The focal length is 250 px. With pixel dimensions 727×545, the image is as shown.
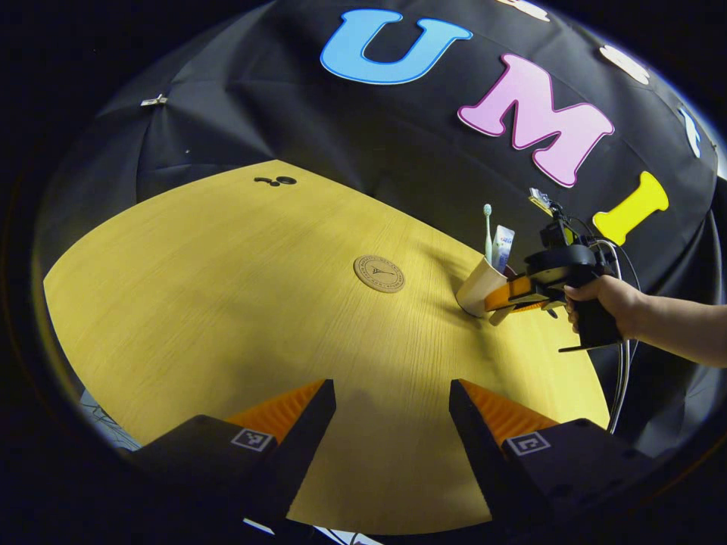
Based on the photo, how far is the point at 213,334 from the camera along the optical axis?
0.207 metres

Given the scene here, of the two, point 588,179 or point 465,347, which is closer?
point 465,347

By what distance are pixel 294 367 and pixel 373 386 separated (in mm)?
86

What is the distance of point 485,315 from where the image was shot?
0.398m

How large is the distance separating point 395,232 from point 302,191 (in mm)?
246

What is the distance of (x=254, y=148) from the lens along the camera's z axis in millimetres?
568

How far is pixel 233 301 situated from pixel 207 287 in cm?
4.2

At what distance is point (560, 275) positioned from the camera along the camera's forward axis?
231 millimetres

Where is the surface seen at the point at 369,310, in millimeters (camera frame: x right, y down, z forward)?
(7, 58, 320)

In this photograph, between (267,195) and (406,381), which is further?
(267,195)

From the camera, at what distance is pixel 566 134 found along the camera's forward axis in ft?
1.101

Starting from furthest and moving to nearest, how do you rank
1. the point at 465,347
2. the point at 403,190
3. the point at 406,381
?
the point at 403,190 → the point at 465,347 → the point at 406,381

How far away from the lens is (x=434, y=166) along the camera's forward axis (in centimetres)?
52.5

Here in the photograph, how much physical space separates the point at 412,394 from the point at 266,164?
70.0 centimetres

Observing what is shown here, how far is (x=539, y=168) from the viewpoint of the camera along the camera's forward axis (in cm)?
42.7

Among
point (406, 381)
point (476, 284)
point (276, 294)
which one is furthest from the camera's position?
point (476, 284)

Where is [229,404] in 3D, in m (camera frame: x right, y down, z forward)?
(-0.123, 0.127, 0.159)

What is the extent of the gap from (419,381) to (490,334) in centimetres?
19.6

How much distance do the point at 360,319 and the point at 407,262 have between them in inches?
7.87

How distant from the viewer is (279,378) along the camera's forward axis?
20.1 centimetres

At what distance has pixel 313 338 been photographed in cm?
25.5

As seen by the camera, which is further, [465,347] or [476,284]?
[476,284]

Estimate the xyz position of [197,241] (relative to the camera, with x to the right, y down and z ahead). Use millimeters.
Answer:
(-242, -51, 289)
